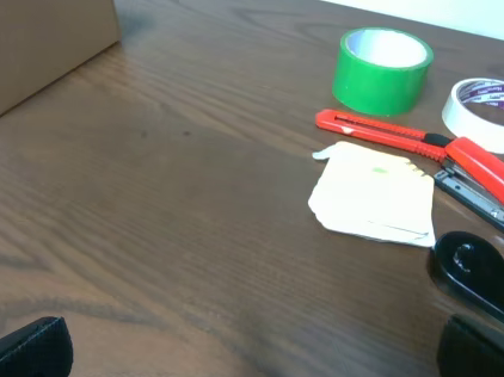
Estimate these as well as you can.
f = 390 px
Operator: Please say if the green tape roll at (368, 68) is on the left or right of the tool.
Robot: The green tape roll at (368, 68)? right.
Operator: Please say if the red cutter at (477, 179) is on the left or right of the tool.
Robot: The red cutter at (477, 179)? right.
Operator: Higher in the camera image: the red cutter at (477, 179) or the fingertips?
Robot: The red cutter at (477, 179) is higher in the camera image.
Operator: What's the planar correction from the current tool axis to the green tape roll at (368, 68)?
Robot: Move 10.3 cm to the right and 3.8 cm up.
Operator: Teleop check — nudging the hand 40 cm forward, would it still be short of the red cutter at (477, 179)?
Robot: No
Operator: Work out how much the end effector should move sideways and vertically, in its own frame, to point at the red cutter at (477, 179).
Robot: The alignment correction needed for the red cutter at (477, 179) in gripper coordinates is 16.3 cm to the right and 2.9 cm down.
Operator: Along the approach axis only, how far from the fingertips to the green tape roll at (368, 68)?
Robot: Still 29.7 cm.
